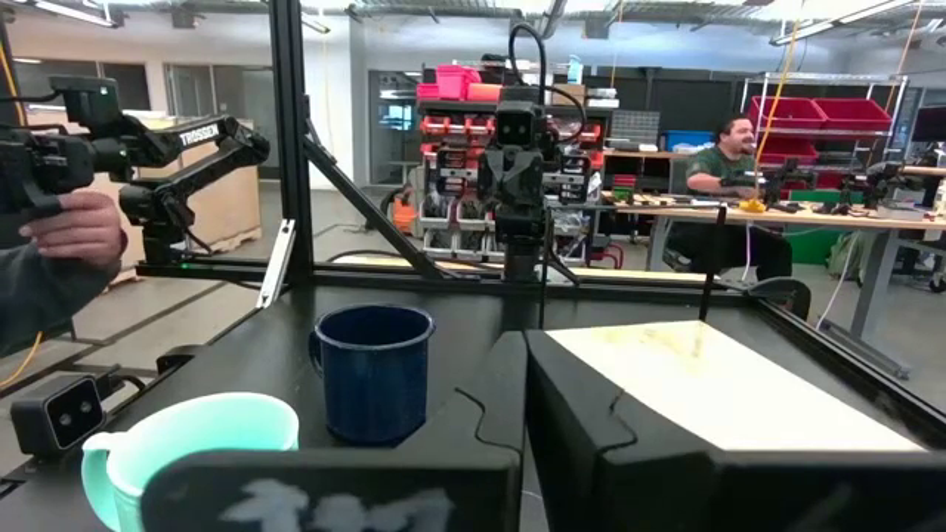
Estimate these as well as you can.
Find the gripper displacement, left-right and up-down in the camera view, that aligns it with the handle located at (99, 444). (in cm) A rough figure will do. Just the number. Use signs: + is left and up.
21, -12
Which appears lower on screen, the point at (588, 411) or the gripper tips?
the point at (588, 411)
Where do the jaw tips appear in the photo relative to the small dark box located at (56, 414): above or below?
above
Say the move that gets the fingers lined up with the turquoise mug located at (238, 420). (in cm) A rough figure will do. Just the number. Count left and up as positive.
15, -13
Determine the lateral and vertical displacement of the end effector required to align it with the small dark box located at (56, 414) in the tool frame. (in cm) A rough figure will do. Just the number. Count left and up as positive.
32, -17
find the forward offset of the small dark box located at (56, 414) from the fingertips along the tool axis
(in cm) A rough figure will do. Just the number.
20
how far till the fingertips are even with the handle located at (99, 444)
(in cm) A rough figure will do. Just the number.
11
